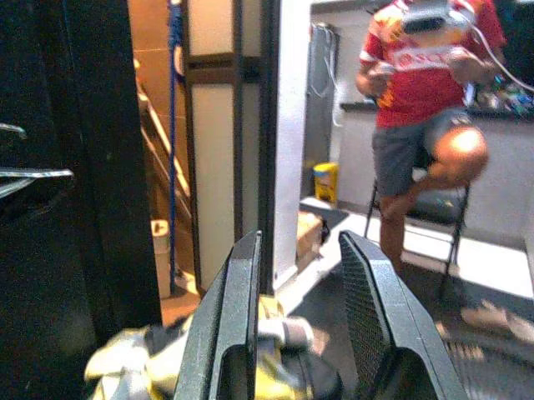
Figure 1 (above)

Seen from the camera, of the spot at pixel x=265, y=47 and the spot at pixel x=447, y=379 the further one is the spot at pixel x=265, y=47.
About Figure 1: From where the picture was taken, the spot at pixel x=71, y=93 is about 44 centimeters away.
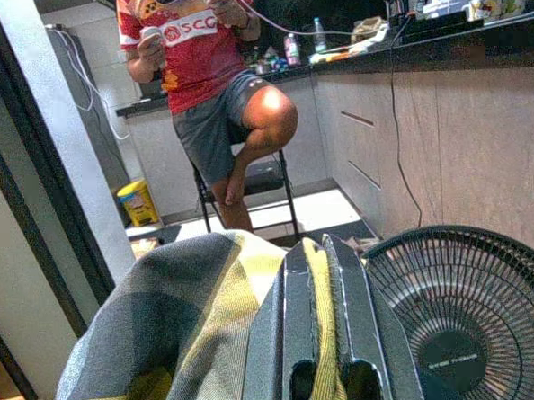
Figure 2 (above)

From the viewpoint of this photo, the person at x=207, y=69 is 128 centimeters away.
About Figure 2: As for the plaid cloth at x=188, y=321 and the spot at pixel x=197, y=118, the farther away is the spot at pixel x=197, y=118.
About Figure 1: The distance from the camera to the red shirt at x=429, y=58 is 123 centimeters.
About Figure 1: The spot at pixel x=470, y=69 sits 108 centimeters from the camera.
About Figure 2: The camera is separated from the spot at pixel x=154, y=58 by 120 centimeters.
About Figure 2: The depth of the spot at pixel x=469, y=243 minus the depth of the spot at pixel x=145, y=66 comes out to -78 centimeters.
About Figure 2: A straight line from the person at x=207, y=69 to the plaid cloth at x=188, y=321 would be 128 centimeters long.
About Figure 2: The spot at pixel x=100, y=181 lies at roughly 118 centimeters from the camera.
